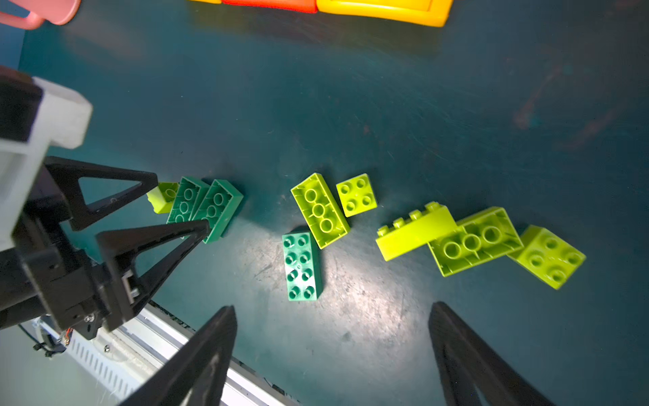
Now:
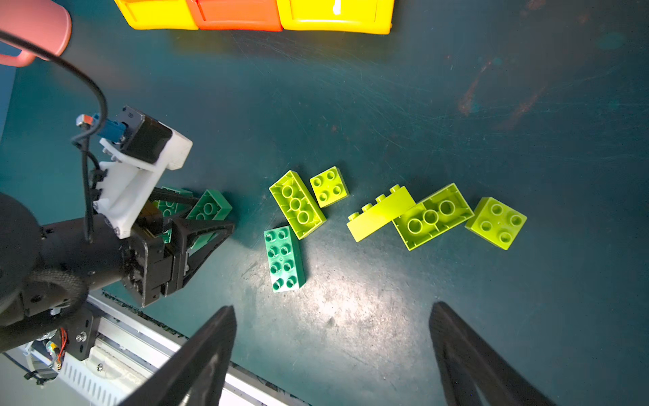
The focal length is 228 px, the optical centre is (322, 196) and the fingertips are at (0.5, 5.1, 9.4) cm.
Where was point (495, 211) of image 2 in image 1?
[549, 246]
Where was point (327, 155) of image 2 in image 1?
[356, 159]
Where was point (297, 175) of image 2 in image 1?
[322, 179]
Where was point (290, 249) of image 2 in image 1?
[310, 258]
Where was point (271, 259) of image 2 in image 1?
[288, 266]
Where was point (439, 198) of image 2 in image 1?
[484, 222]
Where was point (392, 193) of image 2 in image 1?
[430, 211]
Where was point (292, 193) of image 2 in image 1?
[315, 197]
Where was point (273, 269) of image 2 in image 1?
[290, 277]
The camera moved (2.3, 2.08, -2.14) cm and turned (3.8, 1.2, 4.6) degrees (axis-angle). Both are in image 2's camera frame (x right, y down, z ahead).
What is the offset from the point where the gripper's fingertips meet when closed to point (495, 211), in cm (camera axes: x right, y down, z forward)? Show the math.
Same point in image 1: (549, 246)
Lens distortion: small
With the camera's turn undone = (549, 246) rotated by (-3.8, -1.2, -4.6) degrees = (547, 243)
Parallax in x = 547 − 495 = 52 px
Pixels from centre = 547 − 322 = 225 px
Depth = (focal length × move right − pixels from centre × move ahead) ÷ parallax = (228 × 2.3 − 225 × (-2.14)) ÷ 52 = (524.4 − (-481.5)) ÷ 52 = 1005.9 ÷ 52 = 19.3 cm
Right of the camera = (x − centre x) × depth ÷ focal length = (495 − 322) × 19.3 ÷ 228 = 14.6 cm
Down from the camera = (y − centre y) × depth ÷ focal length = (211 − 196) × 19.3 ÷ 228 = 1.3 cm
Offset = (right, down, depth) − fingertips = (14.6, 1.3, 19.3) − (0.5, 5.1, 9.4) = (14.1, -3.8, 9.9) cm
Would the fingertips close on that exact spot? no
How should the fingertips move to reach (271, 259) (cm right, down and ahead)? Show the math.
Same point in image 1: (288, 266)
Lens distortion: small
With the camera's turn undone = (288, 266) rotated by (-3.8, -1.2, -4.6) degrees = (289, 286)
Parallax in y = 286 − 259 = 27 px
Pixels from centre = 286 − 196 = 90 px
Depth = (focal length × move down − pixels from centre × move ahead) ÷ parallax = (228 × 2.08 − 90 × (-2.14)) ÷ 27 = (474.24 − (-192.6)) ÷ 27 = 666.84 ÷ 27 = 24.7 cm
Right of the camera ≈ -5.6 cm
Down from the camera ≈ 6.4 cm
Offset = (right, down, depth) − fingertips = (-5.6, 6.4, 24.7) − (0.5, 5.1, 9.4) = (-6.1, 1.3, 15.3) cm
Would the fingertips close on that exact spot? no
